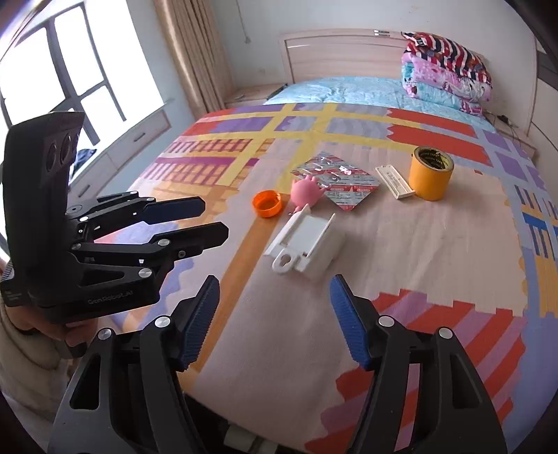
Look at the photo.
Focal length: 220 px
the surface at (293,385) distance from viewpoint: 12.1 centimeters
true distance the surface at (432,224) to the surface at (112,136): 192.9 centimeters
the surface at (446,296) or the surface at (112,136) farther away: the surface at (112,136)
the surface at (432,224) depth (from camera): 16.9 centimeters
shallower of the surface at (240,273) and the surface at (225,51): the surface at (240,273)
